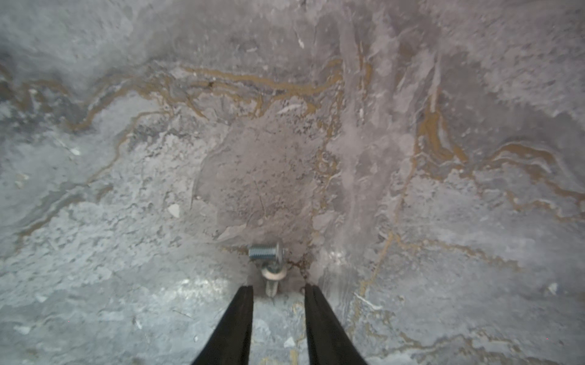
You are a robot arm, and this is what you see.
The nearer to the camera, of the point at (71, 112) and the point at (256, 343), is the point at (71, 112).
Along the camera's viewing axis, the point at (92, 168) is 90 mm out.
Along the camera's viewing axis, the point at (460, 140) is 95 mm out.
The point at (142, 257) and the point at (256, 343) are 71 mm apart.
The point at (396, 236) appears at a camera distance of 101 mm.
